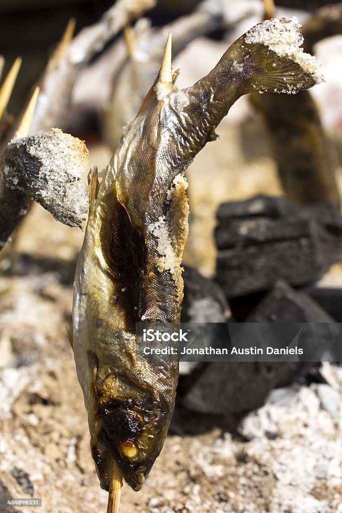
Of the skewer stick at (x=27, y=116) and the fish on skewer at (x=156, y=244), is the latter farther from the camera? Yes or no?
no
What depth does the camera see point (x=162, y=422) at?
about 288 millimeters
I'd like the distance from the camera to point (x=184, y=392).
about 387 millimeters
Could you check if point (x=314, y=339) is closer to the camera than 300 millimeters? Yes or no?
no
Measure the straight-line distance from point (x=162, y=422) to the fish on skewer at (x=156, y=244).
about 70 millimeters
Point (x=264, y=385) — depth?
about 384 millimeters
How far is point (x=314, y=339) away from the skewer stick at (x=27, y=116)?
about 190 millimeters
